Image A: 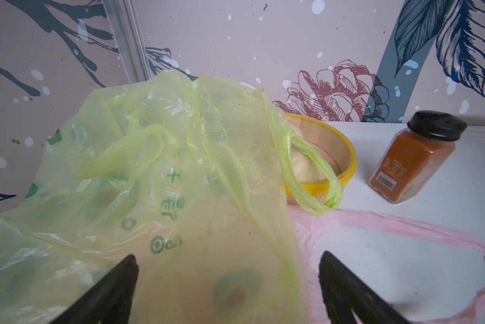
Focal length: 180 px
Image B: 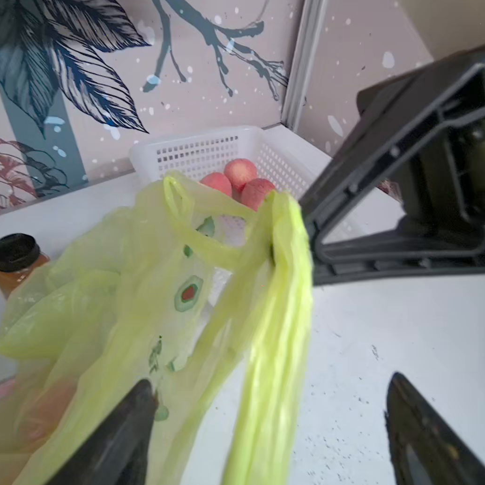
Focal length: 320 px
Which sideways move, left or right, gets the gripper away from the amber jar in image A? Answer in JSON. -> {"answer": "left"}
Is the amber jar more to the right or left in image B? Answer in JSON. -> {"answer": "left"}
